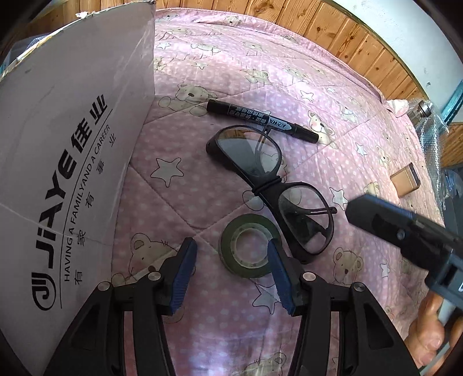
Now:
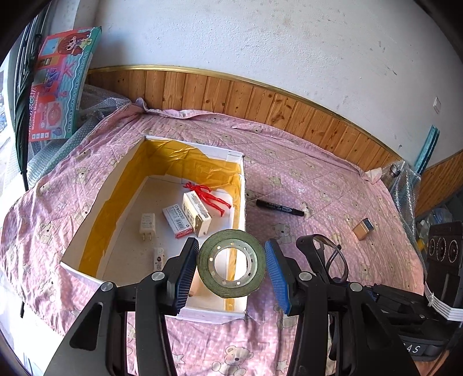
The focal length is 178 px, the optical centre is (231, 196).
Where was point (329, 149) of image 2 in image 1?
[343, 57]
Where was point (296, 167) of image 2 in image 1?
[296, 66]
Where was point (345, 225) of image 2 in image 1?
[381, 167]
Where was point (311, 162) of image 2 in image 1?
[319, 67]
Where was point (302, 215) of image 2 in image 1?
[314, 139]
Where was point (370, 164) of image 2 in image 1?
[393, 92]
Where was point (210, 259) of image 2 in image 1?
moved
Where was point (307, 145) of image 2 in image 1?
[311, 47]
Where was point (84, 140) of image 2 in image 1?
out of view
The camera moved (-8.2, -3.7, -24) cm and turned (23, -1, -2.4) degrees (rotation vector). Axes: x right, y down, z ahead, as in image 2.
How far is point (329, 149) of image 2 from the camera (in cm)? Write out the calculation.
Same point in image 1: (343, 57)
Lens distortion: too large to triangulate
Depth by eye ≈ 74.0 cm
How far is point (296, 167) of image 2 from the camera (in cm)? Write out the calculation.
Same point in image 1: (296, 66)
Lens distortion: too large to triangulate
Depth by eye ≈ 62.6 cm
